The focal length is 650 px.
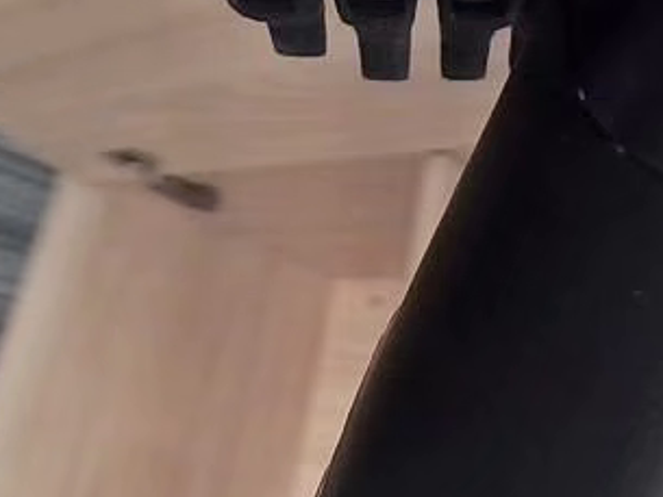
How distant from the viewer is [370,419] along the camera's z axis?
0.071 metres

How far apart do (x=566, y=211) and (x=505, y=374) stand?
1.6 cm

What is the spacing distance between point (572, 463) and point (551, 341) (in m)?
0.013

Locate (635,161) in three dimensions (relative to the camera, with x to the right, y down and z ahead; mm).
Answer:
(24, -7, 47)

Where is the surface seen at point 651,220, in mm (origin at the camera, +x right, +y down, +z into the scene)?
(25, -2, 48)

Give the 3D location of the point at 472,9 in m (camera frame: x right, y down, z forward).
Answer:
(0.025, -0.044, 0.114)

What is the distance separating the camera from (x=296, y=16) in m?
0.126

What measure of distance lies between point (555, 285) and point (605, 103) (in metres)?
0.016

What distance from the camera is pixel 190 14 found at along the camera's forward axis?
1.412 ft

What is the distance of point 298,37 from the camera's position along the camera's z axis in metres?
0.142

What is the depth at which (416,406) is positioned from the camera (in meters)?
0.064

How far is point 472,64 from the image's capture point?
140 mm

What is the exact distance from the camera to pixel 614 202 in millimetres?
49

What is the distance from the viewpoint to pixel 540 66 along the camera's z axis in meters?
0.052

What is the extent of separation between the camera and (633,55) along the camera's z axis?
0.046m

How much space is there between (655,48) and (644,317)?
2.2cm
